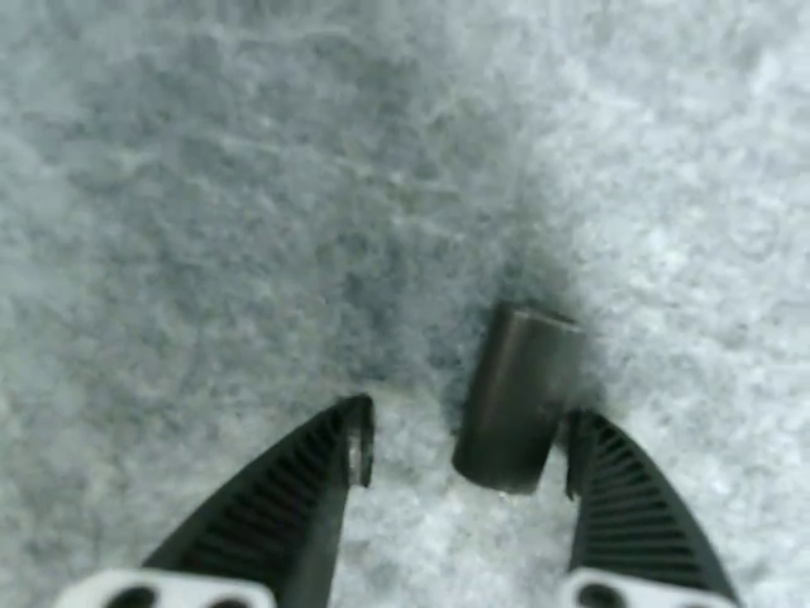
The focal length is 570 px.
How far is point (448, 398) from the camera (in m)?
0.109
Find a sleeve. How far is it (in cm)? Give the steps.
Position in the image: (519, 400)
Endpoints: (489, 487), (546, 312)
Size in the image = sqrt((546 - 489)^2 + (487 - 312)^2) = 184 px
True size: about 3.4 cm
Depth = focal length * true size / size in the image = 570 * 3.4 / 184 = 10.5 cm
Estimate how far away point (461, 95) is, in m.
0.100
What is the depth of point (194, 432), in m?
0.110
